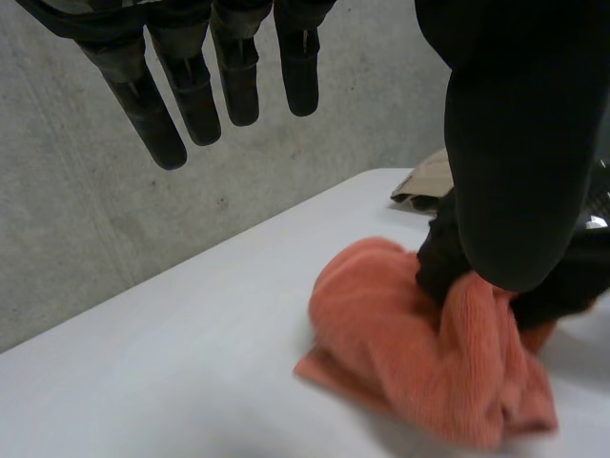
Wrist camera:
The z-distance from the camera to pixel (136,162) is 24.7 inches.
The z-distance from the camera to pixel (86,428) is 13.5 inches.
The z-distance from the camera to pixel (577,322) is 12.5 inches.
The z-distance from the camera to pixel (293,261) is 22.5 inches.
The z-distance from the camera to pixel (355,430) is 10.8 inches.
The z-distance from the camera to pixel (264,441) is 11.2 inches.
